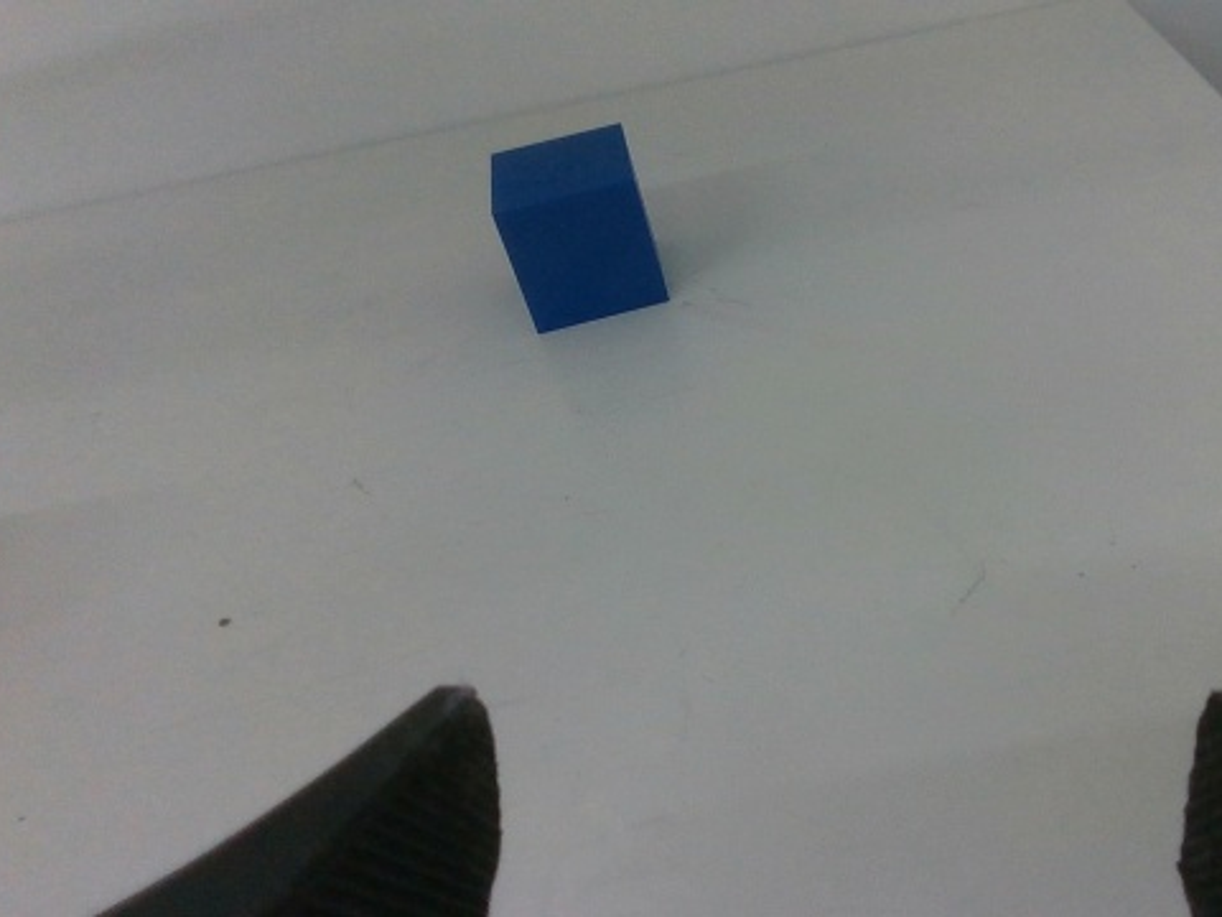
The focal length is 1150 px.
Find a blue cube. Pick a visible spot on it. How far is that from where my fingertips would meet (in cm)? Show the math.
Where the fingertips would meet: pixel (838, 775), depth ≈ 11.9 cm
Blue cube: pixel (576, 227), depth ≈ 41.1 cm
Forward = object depth - fingertip depth = 41.1 - 11.9 = 29.2 cm
Right of the fingertips ≈ -7.5 cm
Down from the fingertips ≈ -11.7 cm
Straight-line distance = √(forward² + right² + down²) = √(29.2² + (-7.5)² + (-11.7)²) = 32.3 cm
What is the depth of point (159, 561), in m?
0.366
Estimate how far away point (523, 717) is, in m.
0.290
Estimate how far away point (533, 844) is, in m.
0.261
